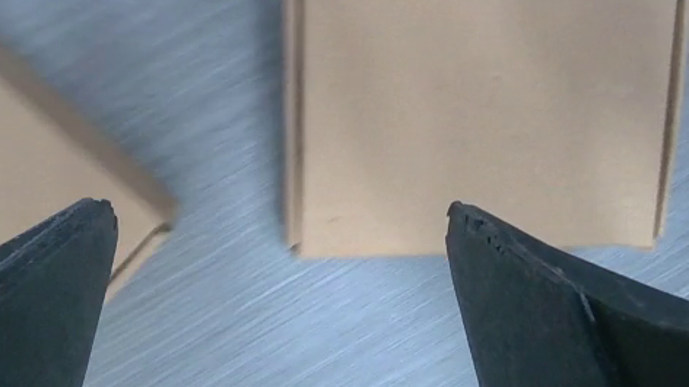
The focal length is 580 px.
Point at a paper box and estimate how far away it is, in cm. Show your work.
Position in the image: (482, 119)
Edge pixels: (283, 118), (679, 118)
Span in pixels = 679 - 283 = 396 px
True span: about 20.3 cm
Distance from the camera = focal length * true span / span in pixels = 580 * 20.3 / 396 = 29.7 cm
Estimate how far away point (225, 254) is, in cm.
31.4
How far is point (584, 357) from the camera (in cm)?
8.1
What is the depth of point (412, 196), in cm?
28.2
